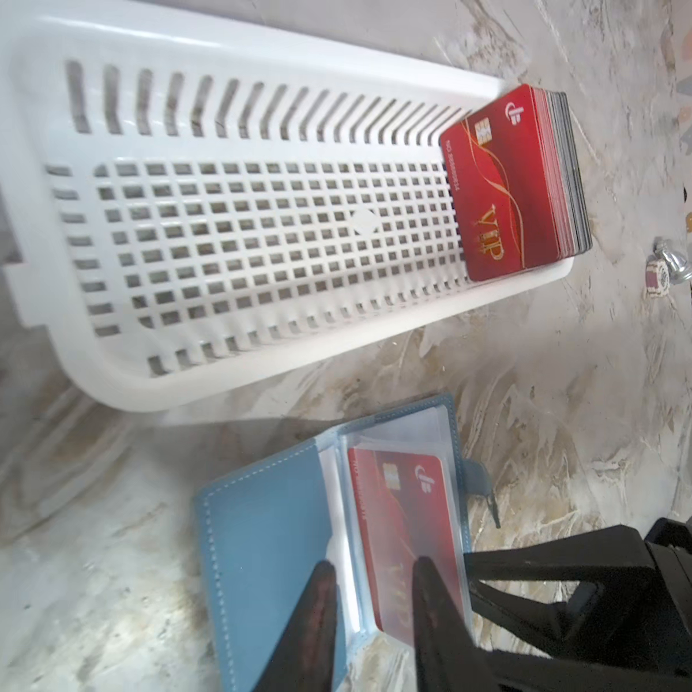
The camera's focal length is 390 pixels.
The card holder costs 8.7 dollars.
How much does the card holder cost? 8.7 dollars
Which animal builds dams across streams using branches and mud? The beaver builds dams from branches and mud.
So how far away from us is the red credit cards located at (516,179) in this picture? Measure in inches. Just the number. 8.4
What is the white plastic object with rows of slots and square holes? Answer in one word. Basket
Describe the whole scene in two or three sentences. A white perforated plastic basket rests on a marbled surface with a stack of red cards at one end. Below it lies an open blue card holder with a red card in its clear sleeve. Black gripper fingers reach in from the bottom right, close to the holder.
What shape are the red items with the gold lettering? They are flat rectangles with rounded corners.
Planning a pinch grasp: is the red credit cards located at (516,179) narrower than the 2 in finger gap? No.
